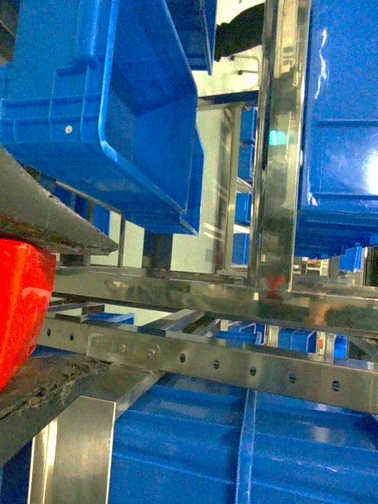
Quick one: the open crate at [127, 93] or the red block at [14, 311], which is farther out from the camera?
open crate

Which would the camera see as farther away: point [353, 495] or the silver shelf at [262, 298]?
silver shelf at [262, 298]

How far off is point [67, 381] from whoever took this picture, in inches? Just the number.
3.0

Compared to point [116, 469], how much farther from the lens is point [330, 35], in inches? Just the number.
4.4

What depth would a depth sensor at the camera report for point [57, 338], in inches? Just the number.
22.2

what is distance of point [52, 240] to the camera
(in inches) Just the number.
2.9

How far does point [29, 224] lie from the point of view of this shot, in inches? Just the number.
2.5

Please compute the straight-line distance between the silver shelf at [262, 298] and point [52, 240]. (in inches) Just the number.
14.9

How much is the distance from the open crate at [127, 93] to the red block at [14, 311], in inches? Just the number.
33.7

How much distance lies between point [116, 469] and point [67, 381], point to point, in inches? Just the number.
14.6

